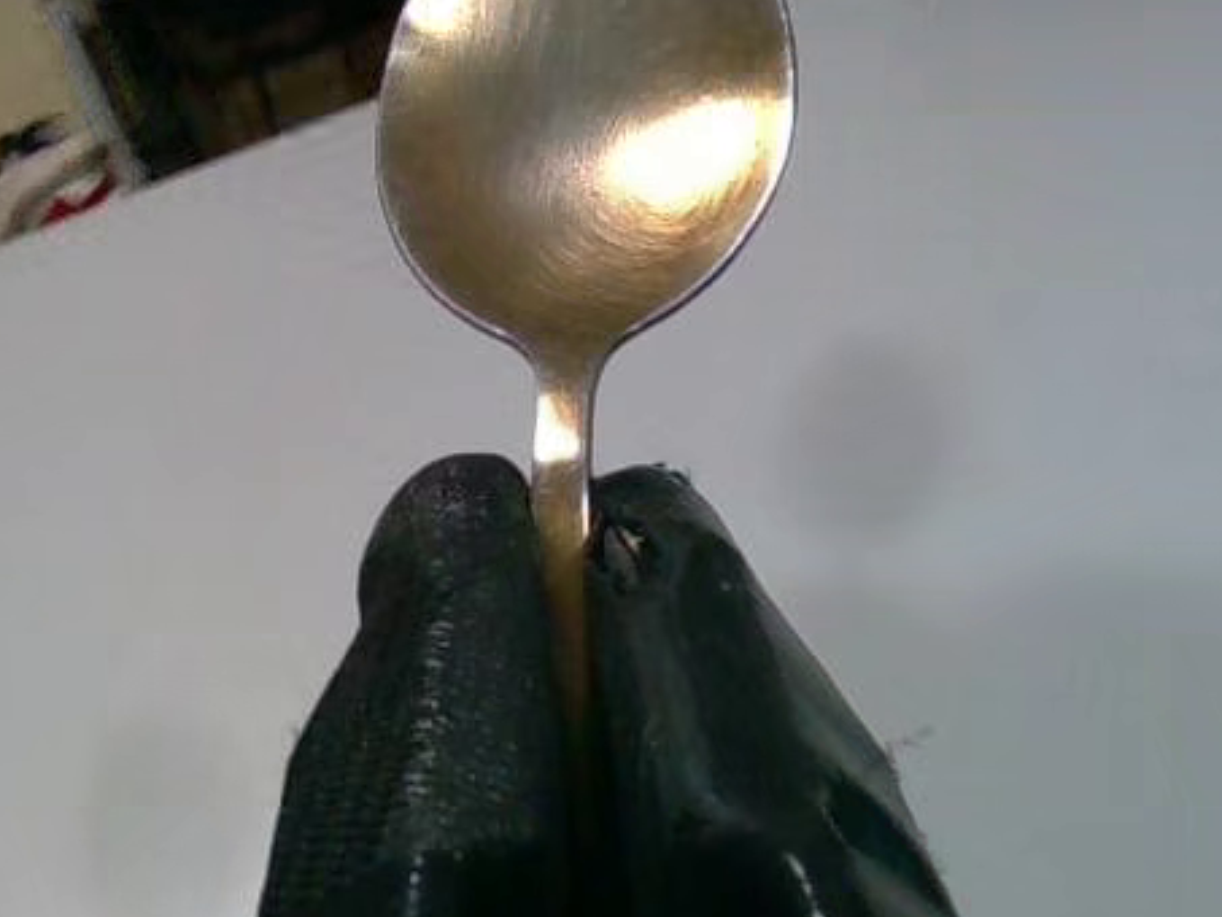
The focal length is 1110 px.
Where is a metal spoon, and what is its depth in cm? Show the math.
Position in the image: (586, 71)
Endpoints: (378, 178), (691, 295)
Size in the image = sqrt((691 - 378)^2 + (295 - 178)^2) = 334 px
Physical size: about 3.6 cm
Distance = focal length * physical size / size in the image = 1110 * 3.6 / 334 = 12.0 cm
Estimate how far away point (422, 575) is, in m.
0.079
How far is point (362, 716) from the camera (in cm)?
6.8
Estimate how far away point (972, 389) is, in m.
0.313
